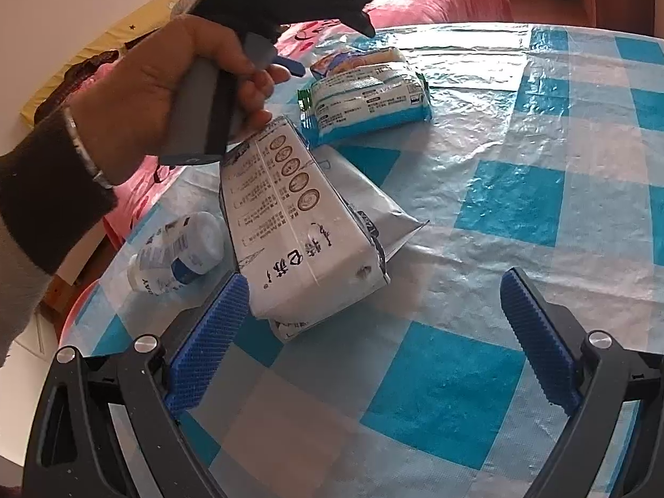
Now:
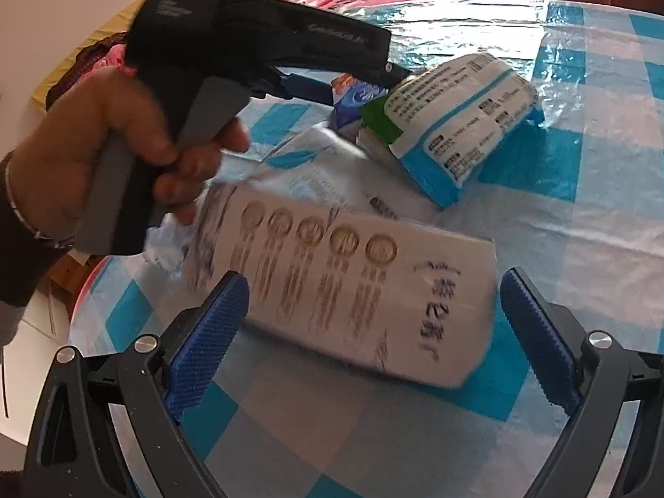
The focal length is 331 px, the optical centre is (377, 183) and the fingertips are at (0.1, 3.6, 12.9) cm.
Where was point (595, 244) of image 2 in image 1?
[575, 291]
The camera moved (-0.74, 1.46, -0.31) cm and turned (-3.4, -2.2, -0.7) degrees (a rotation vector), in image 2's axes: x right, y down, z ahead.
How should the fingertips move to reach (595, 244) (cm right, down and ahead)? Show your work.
Match in image 1: (575, 291)
Lens distortion: too large to triangulate
Depth by eye ≈ 13.0 cm
Right of the camera ≈ 10.3 cm
Down from the camera ≈ 2.9 cm
From the fingertips = (right, down, depth) - fingertips = (10.3, 2.9, 13.0) - (0.1, 3.6, 12.9) = (10.2, -0.7, 0.1) cm
Is that point where the fingertips would close? no
